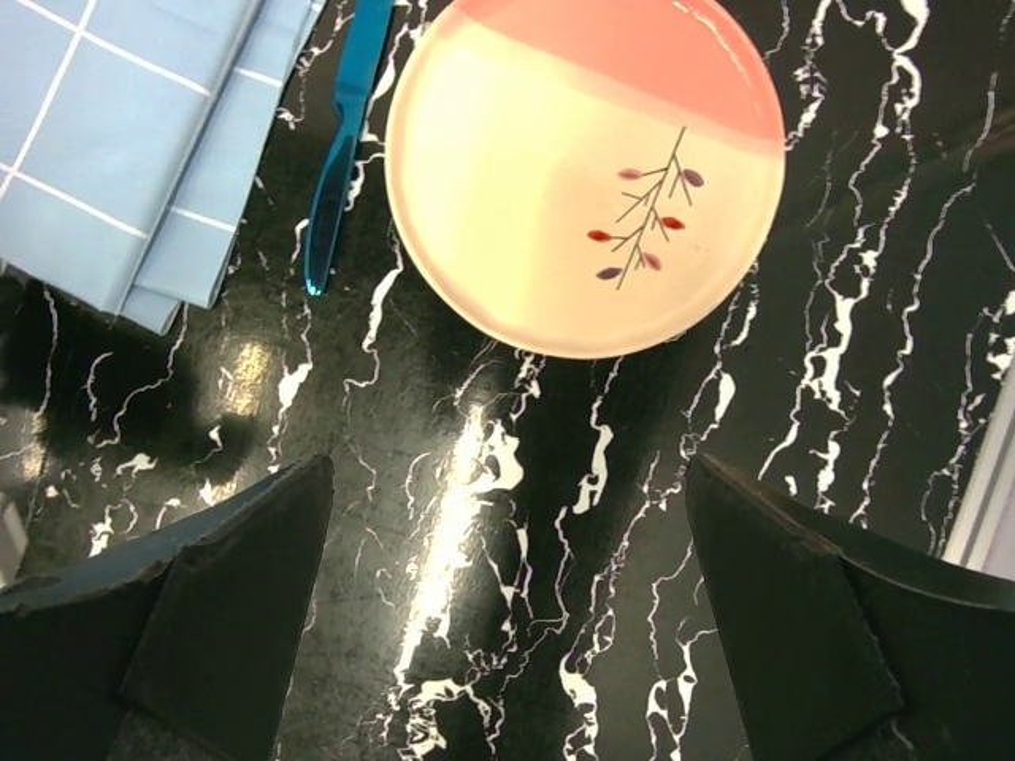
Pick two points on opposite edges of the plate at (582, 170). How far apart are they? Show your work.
Actual size ≈ 20.9 cm
Opposite edges: (387, 179), (782, 179)
Apparent size = 782 − 387 = 395 px
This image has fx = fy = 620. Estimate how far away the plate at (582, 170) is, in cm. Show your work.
Depth = focal length × actual size / apparent size = 620 × 20.9 / 395 = 32.8 cm
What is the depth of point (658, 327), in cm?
33.3
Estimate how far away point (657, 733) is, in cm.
36.2
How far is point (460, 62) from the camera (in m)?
0.328
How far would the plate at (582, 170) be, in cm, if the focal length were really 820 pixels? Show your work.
Depth = focal length × actual size / apparent size = 820 × 20.9 / 395 = 43.4 cm
